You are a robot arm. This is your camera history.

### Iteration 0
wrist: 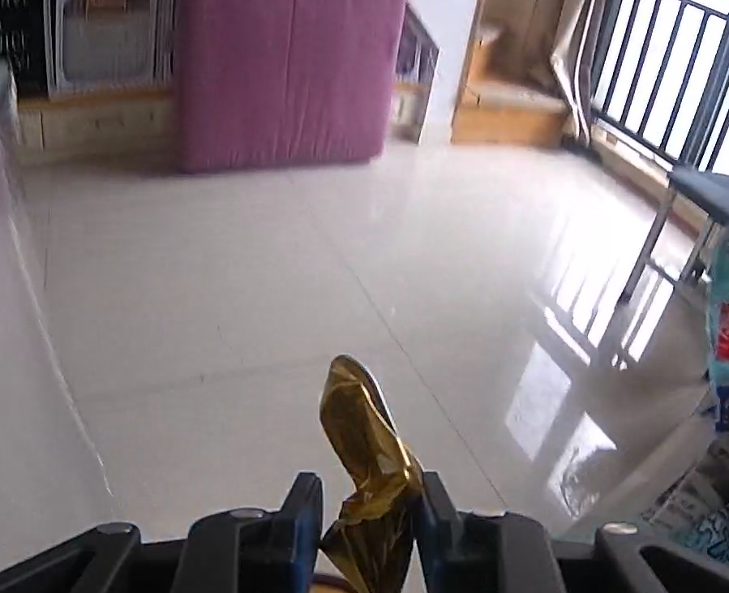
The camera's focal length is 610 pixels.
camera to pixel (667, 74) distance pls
roughly 2.32 meters

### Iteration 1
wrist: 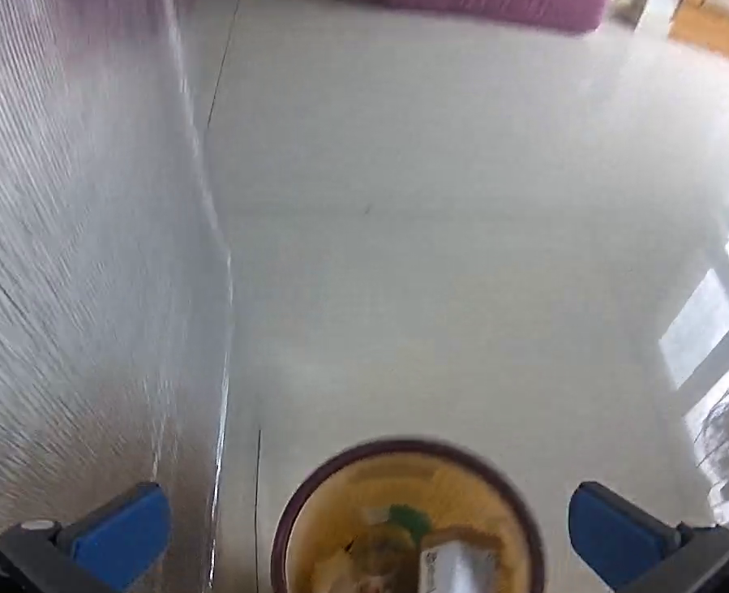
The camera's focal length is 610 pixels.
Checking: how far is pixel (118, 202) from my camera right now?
roughly 0.27 meters
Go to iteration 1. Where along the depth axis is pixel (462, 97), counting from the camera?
roughly 1.45 meters
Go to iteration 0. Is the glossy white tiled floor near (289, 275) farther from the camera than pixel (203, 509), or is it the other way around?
the glossy white tiled floor near (289, 275)
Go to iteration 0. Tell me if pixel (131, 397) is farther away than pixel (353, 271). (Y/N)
N
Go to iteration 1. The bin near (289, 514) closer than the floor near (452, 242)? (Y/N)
Y
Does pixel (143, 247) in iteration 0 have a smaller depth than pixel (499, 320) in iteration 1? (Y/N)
N
